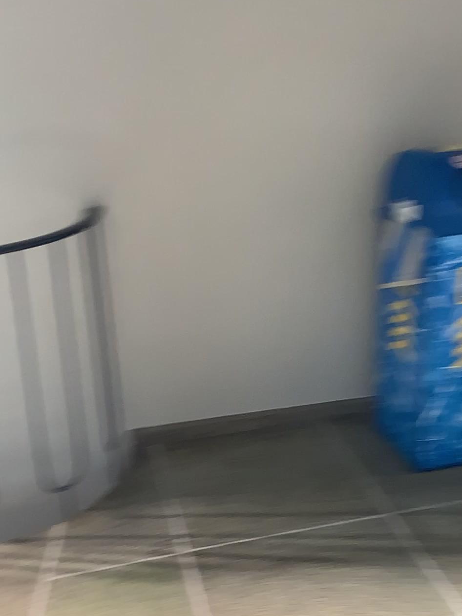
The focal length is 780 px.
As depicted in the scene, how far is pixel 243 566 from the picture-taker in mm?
2245

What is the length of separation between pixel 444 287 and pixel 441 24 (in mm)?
938

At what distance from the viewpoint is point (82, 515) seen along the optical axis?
102 inches

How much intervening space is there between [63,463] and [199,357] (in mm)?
649

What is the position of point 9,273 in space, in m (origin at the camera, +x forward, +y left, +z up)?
(2.68, 0.75, 0.12)

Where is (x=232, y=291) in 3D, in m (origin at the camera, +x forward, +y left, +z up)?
(2.87, -0.01, 0.06)

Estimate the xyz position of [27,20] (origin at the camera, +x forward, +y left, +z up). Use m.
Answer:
(2.45, 0.61, 0.87)

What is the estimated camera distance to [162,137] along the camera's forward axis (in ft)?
8.67

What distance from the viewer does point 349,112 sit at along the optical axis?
275 cm

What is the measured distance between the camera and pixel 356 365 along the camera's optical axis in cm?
309

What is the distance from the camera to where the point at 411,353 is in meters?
2.65

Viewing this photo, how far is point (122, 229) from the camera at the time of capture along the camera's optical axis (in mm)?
2714

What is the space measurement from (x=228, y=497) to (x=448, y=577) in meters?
0.78

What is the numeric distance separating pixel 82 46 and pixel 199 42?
37 cm

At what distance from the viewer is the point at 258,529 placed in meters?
2.41

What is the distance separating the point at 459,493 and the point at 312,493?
488 millimetres

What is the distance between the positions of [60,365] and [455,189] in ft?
4.85

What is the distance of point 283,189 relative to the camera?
278 cm
